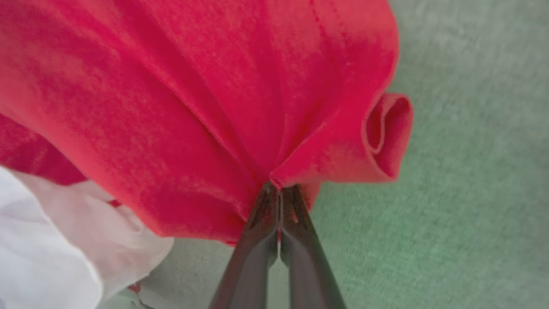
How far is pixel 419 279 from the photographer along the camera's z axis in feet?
0.34

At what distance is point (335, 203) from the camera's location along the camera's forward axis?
10.1 centimetres

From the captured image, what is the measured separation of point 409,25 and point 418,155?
0.04m

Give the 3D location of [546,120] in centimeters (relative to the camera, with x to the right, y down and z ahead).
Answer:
(8.4, -1.1, 7.7)

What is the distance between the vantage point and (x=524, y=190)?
84mm

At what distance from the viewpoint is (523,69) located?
7.5 centimetres

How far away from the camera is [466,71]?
0.08m

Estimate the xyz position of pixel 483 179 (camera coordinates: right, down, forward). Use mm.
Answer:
(71, 8, 86)

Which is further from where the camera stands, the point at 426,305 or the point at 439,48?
the point at 426,305

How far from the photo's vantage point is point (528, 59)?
0.07 metres

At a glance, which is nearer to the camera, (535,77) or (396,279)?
(535,77)

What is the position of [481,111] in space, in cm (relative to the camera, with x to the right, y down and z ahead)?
(6.5, -1.4, 8.0)

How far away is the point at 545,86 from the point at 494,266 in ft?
0.21

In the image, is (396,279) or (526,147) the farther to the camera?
(396,279)

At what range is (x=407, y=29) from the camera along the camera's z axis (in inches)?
3.10

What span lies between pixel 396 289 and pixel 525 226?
5.2cm

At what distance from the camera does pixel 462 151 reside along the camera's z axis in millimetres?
85

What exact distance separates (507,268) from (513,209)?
25 mm

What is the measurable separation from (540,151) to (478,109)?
25 millimetres

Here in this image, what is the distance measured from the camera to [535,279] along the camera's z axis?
9.2 centimetres
